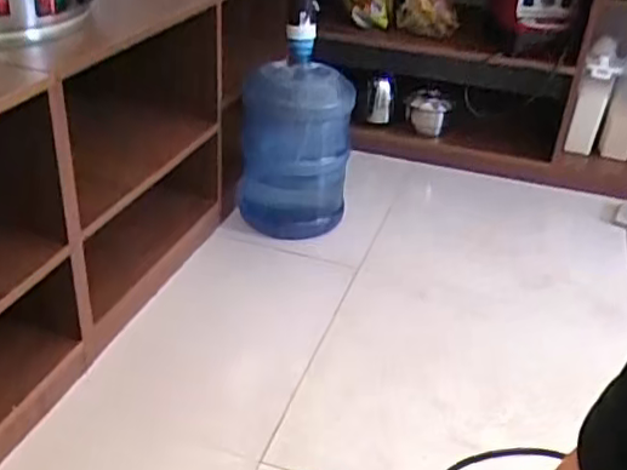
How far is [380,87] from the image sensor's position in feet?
6.758

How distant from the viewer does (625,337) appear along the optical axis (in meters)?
1.566

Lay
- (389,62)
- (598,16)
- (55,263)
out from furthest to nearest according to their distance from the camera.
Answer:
(389,62)
(598,16)
(55,263)

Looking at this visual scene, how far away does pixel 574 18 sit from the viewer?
1.915 metres

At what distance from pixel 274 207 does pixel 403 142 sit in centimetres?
57.5

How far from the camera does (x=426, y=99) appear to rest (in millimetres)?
2117

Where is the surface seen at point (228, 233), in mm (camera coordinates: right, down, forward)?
(-194, -4, 1606)

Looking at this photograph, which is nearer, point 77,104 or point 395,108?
point 77,104

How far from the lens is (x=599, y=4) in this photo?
1.775m

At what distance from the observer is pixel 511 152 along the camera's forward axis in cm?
201.8

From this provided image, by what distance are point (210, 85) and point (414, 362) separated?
71.3cm

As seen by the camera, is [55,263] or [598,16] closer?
[55,263]

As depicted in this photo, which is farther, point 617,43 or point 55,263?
point 617,43

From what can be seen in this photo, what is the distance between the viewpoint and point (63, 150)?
3.607 feet

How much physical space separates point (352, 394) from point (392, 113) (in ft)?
3.874

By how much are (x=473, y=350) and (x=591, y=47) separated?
0.969 m

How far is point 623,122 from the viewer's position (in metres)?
1.988

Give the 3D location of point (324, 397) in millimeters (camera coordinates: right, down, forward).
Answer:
(19, 283, 1217)

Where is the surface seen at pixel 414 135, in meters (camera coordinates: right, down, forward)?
(0.306, -0.304, 2.144)

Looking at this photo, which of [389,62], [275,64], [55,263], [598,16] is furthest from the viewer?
[389,62]

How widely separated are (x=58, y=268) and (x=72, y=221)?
8.8 centimetres

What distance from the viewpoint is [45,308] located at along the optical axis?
112.8 centimetres

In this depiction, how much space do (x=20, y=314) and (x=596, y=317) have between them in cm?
117.9
